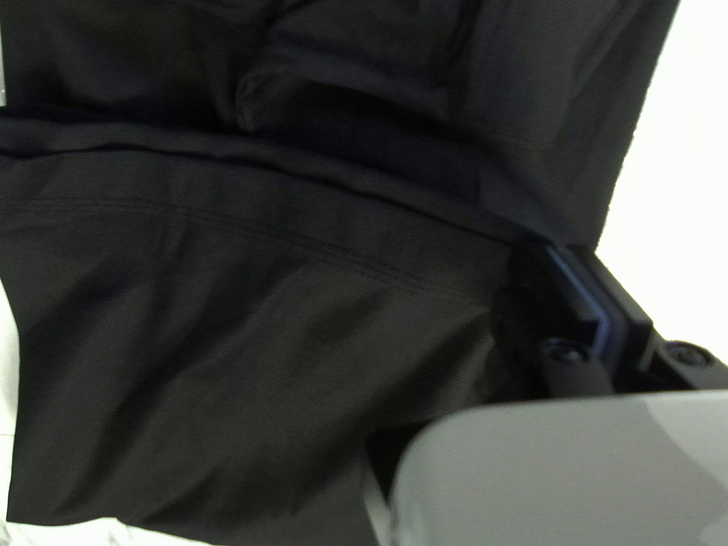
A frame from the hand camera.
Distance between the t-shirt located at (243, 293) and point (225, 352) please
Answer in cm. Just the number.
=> 2.8
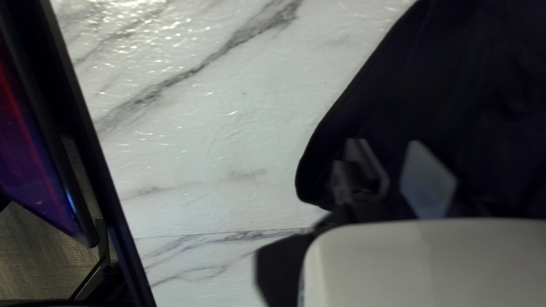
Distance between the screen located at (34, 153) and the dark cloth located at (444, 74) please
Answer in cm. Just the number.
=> 31.1
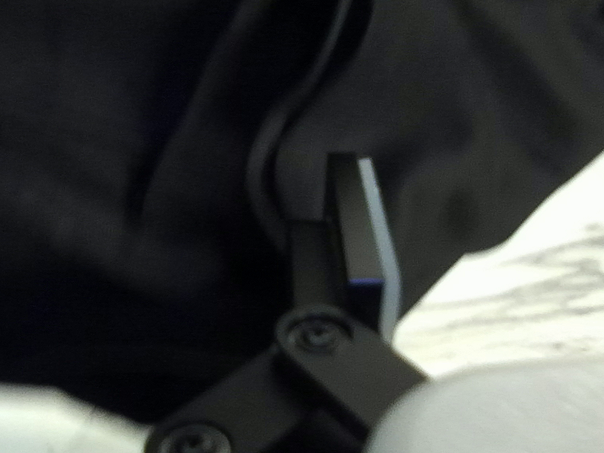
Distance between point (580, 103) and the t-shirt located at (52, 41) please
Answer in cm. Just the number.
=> 15.5
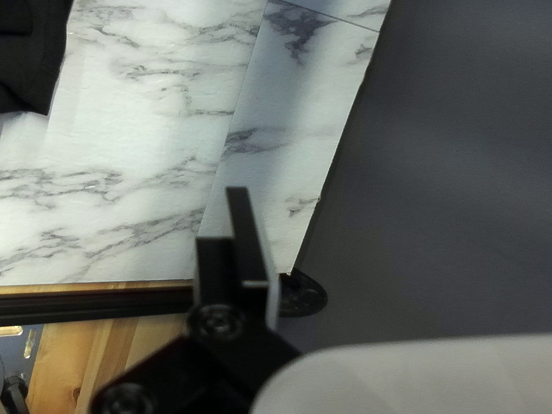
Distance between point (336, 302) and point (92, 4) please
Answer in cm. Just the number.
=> 42.5
